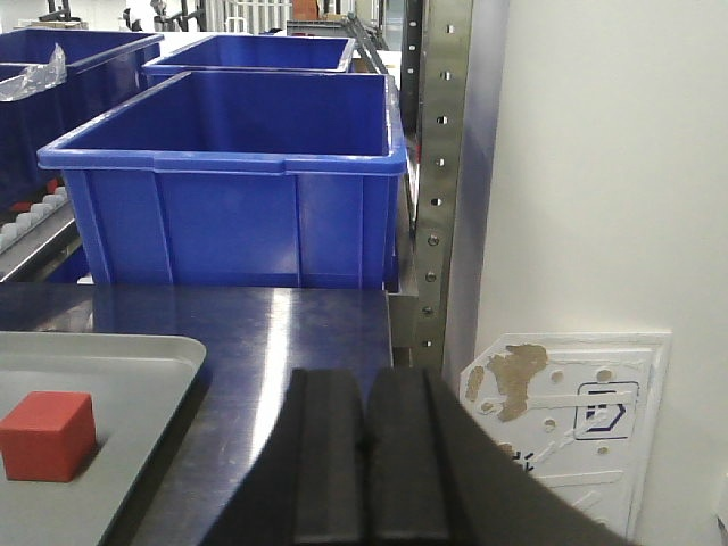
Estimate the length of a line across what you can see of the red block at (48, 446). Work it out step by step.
True span ≈ 4.8 cm
Opposite edges: (48, 391), (48, 481)
Span in pixels = 481 - 391 = 90 px
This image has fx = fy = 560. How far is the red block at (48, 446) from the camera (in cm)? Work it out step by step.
Depth = focal length × true span / span in pixels = 560 × 4.8 / 90 = 29.9 cm
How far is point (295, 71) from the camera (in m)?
0.933
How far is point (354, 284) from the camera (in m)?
0.587
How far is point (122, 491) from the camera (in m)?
0.300
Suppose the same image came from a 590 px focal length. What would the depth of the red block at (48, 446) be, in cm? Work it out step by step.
Depth = focal length × true span / span in pixels = 590 × 4.8 / 90 = 31.5 cm
